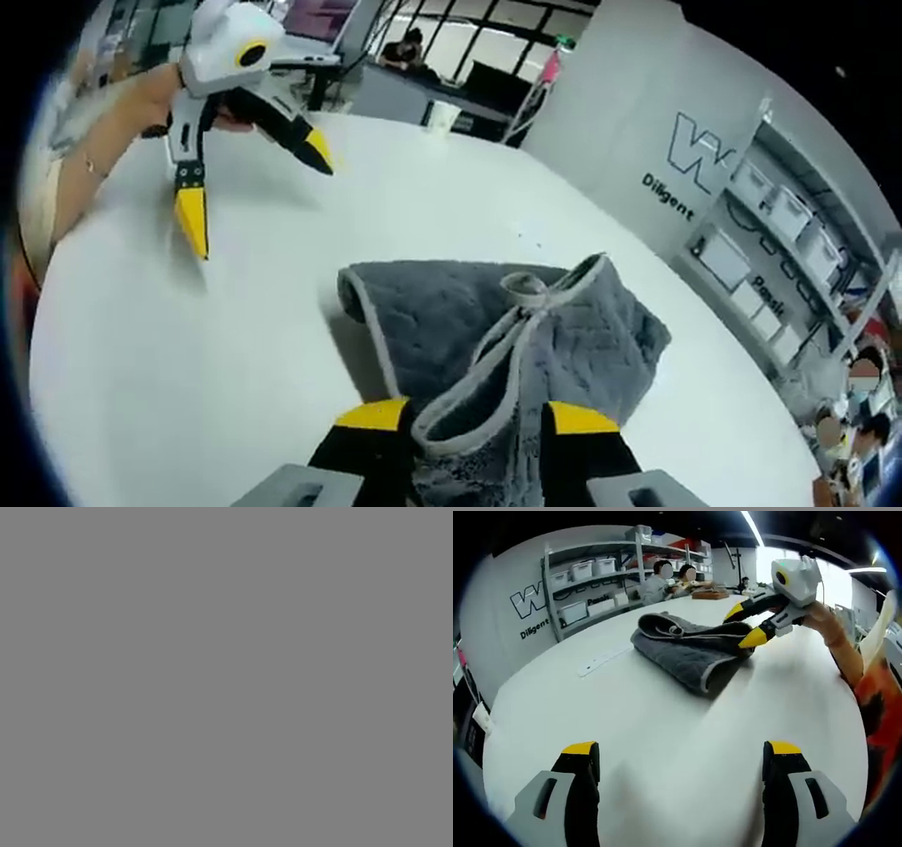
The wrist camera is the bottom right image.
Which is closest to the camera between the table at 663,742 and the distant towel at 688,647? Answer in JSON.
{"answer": "table"}

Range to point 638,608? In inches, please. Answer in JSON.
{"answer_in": 105}

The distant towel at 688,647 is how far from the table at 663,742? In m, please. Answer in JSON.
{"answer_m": 0.16}

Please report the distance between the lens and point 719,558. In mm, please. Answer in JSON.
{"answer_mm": 4026}

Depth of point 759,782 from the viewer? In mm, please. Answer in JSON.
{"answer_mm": 103}

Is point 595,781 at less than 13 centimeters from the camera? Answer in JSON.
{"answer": true}

